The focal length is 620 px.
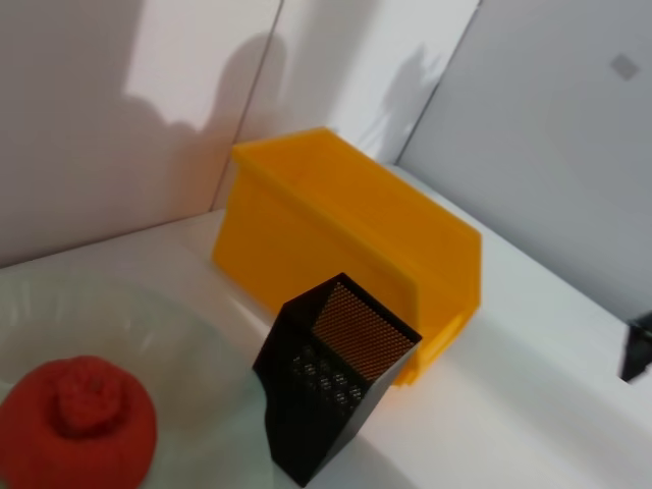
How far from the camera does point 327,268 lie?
48.2 cm

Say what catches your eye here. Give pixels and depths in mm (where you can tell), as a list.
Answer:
- black mesh pen holder (331, 377)
- fruit plate (153, 326): 414 mm
- orange (79, 423): 317 mm
- trash can (346, 245): 463 mm

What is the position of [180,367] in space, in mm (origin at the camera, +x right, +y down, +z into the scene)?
(-90, 78, 405)

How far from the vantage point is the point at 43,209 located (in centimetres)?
45.4

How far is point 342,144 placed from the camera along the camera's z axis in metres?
0.583

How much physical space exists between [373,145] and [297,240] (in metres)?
0.387

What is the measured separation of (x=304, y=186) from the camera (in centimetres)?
61.2

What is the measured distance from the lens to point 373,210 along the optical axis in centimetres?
58.4

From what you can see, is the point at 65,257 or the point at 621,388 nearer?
the point at 65,257

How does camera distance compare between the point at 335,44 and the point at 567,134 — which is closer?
the point at 335,44

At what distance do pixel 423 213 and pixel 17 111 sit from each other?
0.333 m

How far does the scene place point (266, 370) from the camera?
1.292 ft

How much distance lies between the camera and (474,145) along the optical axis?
2.880 feet

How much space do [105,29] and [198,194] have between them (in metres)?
0.213

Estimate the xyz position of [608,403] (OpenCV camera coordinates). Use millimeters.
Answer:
(293, 159, 636)

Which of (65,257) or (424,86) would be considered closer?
(65,257)

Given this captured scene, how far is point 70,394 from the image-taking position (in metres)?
0.323

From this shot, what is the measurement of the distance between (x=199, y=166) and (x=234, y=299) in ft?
0.420
